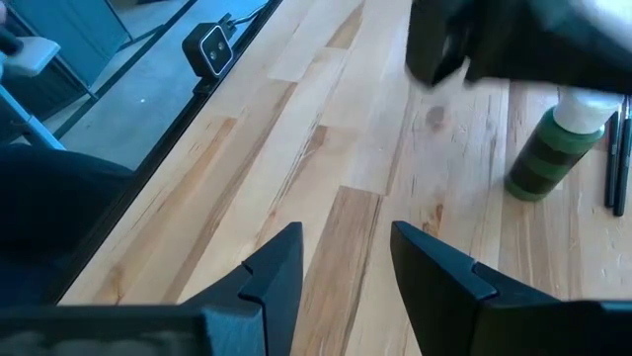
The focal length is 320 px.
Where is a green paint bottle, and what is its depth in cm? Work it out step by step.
Location: (569, 130)
Endpoints: (539, 123), (580, 157)
Size in pixels = √((580 - 539)² + (157 - 123)²) = 53 px
True size ≈ 3.2 cm
Depth = focal length × true size / size in pixels = 320 × 3.2 / 53 = 19.3 cm
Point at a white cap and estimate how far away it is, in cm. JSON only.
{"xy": [587, 107], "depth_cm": 17.9}
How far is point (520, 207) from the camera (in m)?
0.253
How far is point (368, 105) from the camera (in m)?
0.335
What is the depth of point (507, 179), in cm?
26.3
